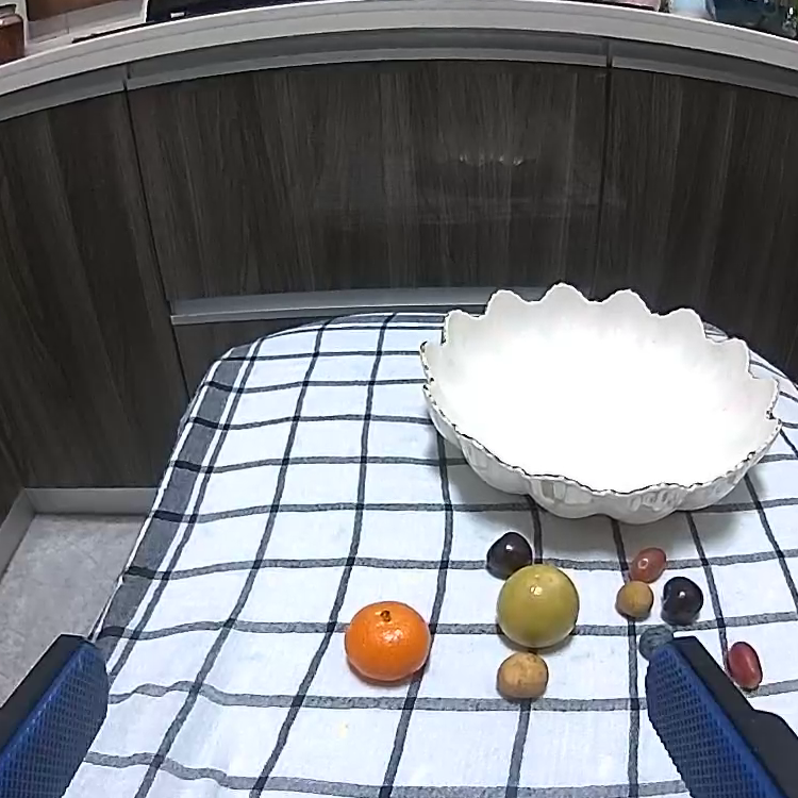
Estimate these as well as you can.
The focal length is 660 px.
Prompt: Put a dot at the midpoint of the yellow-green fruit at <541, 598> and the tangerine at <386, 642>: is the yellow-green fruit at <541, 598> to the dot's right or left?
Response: right

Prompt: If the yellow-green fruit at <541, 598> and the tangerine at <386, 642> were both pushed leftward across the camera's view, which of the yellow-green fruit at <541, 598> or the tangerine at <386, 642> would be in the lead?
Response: the tangerine

